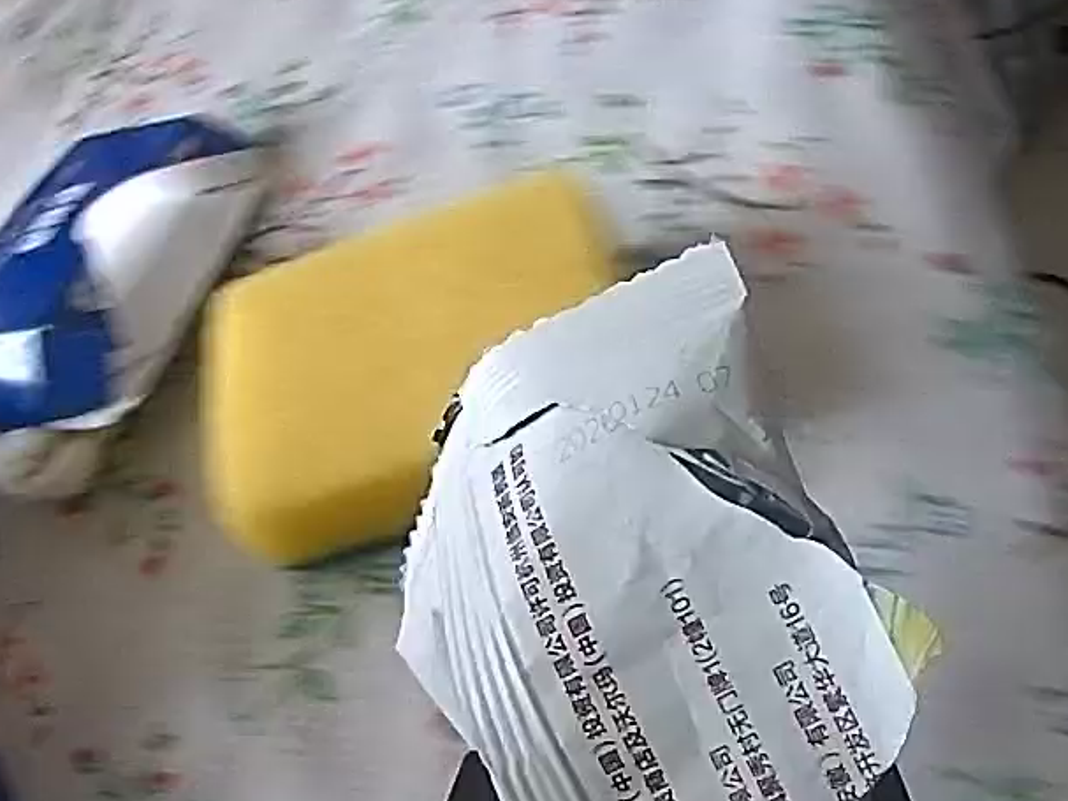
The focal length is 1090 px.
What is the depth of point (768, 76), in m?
0.258
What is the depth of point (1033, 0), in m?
0.609
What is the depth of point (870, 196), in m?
0.238
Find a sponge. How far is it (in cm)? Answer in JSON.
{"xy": [336, 360], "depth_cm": 20.3}
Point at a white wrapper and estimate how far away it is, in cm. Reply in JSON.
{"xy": [678, 685], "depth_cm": 10.5}
